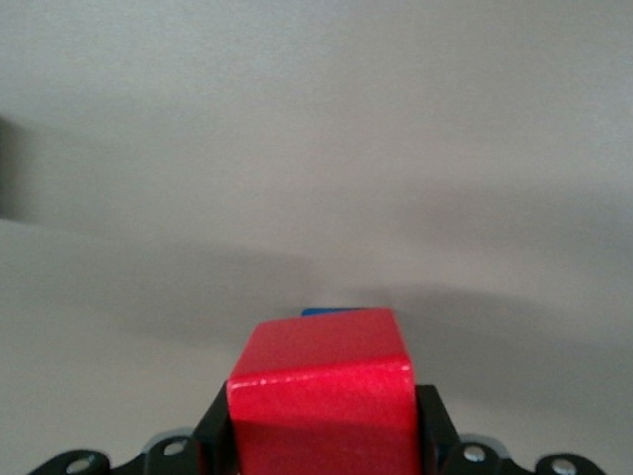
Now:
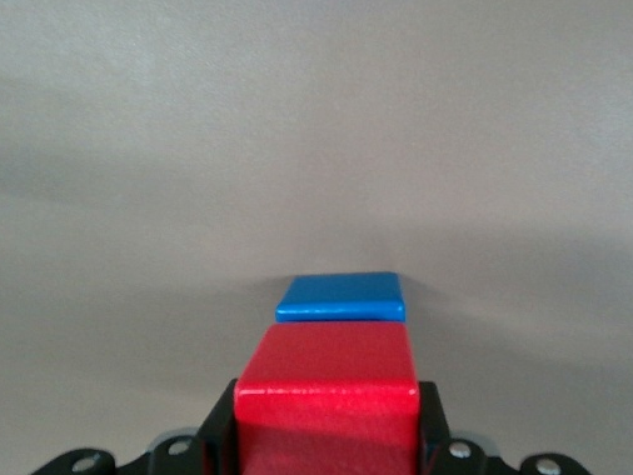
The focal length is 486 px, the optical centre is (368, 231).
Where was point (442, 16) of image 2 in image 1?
[440, 82]
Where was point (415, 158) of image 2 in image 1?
[412, 210]
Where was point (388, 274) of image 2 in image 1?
[384, 312]
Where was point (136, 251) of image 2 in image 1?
[163, 283]
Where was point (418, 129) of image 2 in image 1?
[415, 184]
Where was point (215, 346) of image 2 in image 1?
[231, 366]
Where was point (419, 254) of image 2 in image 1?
[413, 295]
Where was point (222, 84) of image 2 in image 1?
[238, 139]
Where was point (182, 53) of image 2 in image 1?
[202, 110]
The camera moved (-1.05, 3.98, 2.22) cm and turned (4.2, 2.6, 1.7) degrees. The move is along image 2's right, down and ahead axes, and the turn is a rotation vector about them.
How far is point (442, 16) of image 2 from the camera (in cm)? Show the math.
Match in image 1: (440, 82)
Lens distortion: small
With the camera's turn undone = (440, 82) rotated by (-4.2, -2.6, -1.7) degrees = (413, 119)
Disparity in y = 119 − 16 = 103 px
Pixels from centre = 119 − 231 = -112 px
Depth = (focal length × move down − pixels from centre × move ahead) / disparity = (486 × 3.98 − (-112) × 2.22) / 103 = (1934.28 − (-248.64)) / 103 = 2182.92 / 103 = 21.2 cm
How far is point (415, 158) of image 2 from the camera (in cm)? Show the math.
Match in image 1: (412, 210)
Lens distortion: small
With the camera's turn undone = (412, 210) rotated by (-4.2, -2.6, -1.7) degrees = (390, 245)
Disparity in y = 245 − 158 = 87 px
Pixels from centre = 245 − 231 = 14 px
Depth = (focal length × move down − pixels from centre × move ahead) / disparity = (486 × 3.98 − 14 × 2.22) / 87 = (1934.28 − 31.08) / 87 = 1903.2 / 87 = 21.9 cm
